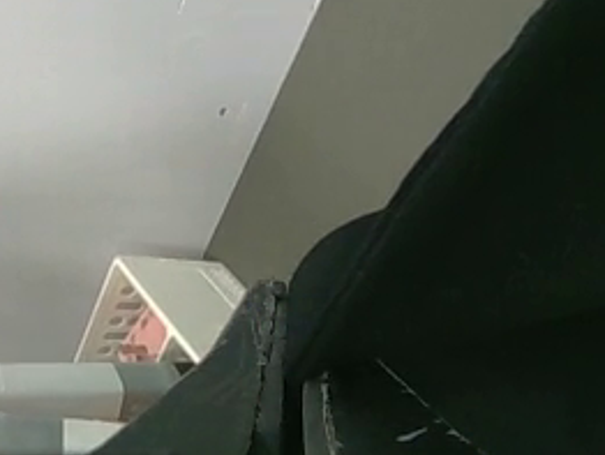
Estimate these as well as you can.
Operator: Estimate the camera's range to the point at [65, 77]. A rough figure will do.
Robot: ~53 centimetres
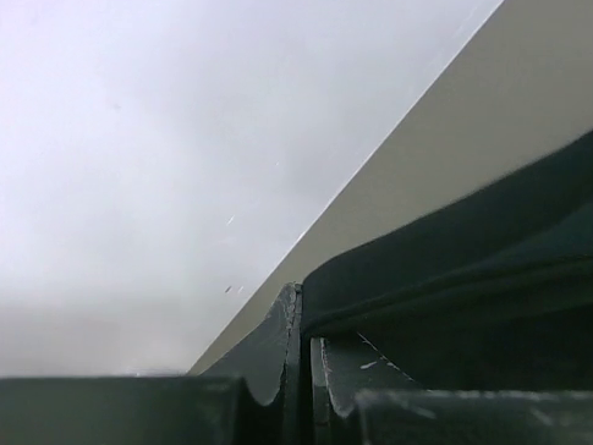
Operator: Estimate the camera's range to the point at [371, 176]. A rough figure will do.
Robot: ~51 centimetres
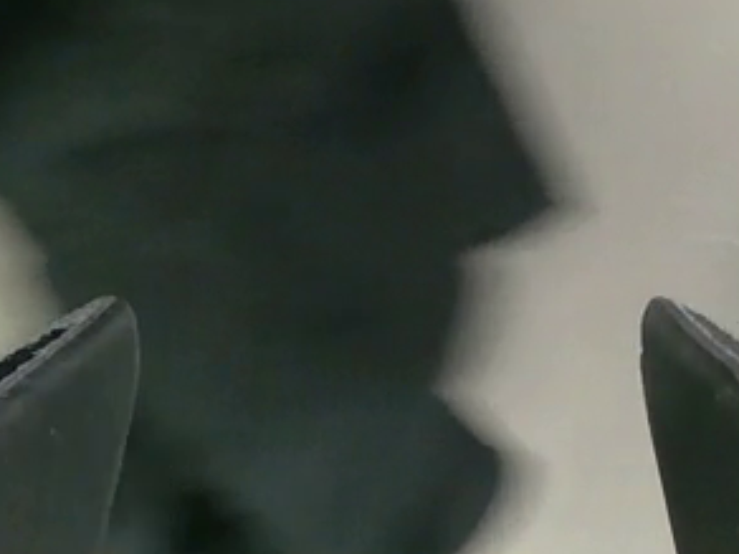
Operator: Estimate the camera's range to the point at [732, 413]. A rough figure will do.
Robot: ~11 centimetres
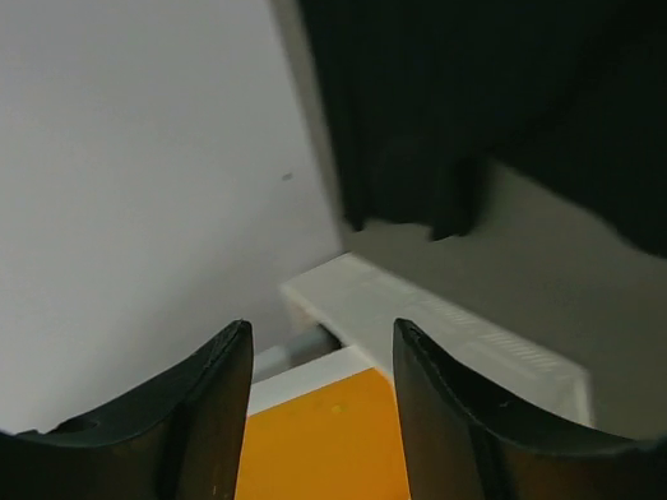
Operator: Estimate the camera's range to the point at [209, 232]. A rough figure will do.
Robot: ~54 centimetres
